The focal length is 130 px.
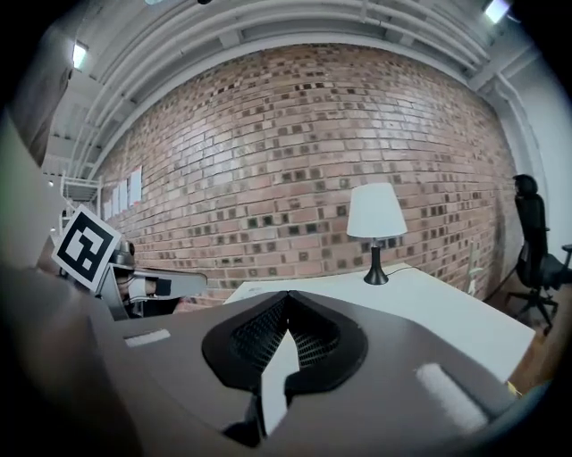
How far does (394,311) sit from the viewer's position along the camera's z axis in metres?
0.27

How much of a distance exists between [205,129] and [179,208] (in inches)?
19.16

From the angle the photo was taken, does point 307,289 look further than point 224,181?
No

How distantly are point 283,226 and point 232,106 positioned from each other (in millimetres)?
751

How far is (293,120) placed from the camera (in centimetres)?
56.1

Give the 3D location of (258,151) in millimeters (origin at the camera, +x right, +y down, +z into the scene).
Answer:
(-143, -358, 587)

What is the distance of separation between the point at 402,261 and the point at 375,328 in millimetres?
711

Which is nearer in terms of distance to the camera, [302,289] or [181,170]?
[302,289]

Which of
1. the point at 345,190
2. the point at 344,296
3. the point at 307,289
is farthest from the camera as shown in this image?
the point at 345,190

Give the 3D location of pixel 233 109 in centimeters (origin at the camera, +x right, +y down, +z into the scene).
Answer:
(-31.2, -66.4, 59.1)

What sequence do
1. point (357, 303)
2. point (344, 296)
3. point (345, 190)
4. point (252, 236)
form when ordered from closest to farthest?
1. point (357, 303)
2. point (344, 296)
3. point (345, 190)
4. point (252, 236)

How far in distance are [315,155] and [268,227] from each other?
38.7 cm

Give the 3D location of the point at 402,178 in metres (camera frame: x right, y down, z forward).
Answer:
(0.548, -0.233, 0.516)

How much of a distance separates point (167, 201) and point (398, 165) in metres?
1.30

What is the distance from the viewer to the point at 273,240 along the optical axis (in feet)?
1.97

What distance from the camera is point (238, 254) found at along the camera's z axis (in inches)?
24.63

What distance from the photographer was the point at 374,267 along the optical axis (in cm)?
44.9

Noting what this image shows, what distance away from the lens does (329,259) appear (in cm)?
57.6

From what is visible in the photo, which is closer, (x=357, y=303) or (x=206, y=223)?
(x=357, y=303)

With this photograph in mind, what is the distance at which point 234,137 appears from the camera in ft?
1.96

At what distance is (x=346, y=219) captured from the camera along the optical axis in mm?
560

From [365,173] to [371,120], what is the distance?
12.10 inches

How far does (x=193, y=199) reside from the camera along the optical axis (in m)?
0.64
